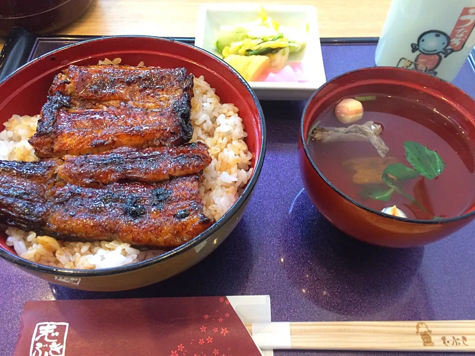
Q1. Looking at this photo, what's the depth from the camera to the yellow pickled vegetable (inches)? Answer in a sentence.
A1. The z-distance from the camera to the yellow pickled vegetable is 14.7 in.

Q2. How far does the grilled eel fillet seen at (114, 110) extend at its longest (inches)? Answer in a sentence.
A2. In real life, the grilled eel fillet seen at (114, 110) is about 3.7 in long.

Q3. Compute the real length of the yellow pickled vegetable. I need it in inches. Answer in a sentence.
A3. The longest measurement of the yellow pickled vegetable is around 1.3 in.

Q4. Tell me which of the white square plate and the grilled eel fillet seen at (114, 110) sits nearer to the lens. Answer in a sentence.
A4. The white square plate and the grilled eel fillet seen at (114, 110) differ in depth, and the closer of them is the grilled eel fillet.

